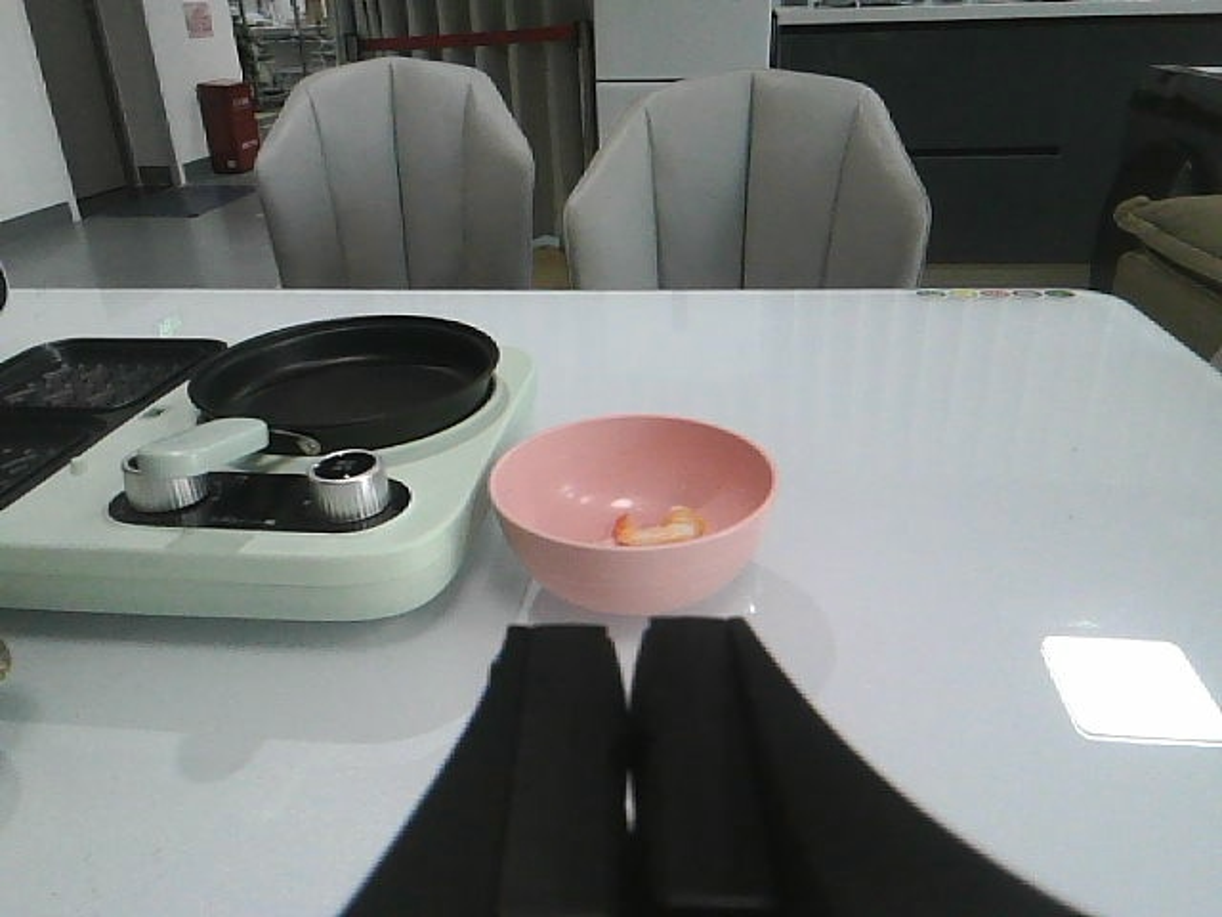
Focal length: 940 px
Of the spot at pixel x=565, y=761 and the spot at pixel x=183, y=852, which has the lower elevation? The spot at pixel x=183, y=852
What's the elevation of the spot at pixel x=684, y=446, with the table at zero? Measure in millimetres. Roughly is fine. 47 mm
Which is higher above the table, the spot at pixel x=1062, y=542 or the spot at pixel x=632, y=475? The spot at pixel x=632, y=475
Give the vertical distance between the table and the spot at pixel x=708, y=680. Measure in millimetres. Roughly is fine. 191 mm
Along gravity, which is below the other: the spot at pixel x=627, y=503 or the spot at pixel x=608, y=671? The spot at pixel x=627, y=503
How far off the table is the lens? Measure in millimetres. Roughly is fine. 257 mm
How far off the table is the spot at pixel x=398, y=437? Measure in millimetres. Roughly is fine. 65 mm
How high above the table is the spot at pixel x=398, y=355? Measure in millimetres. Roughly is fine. 60 mm
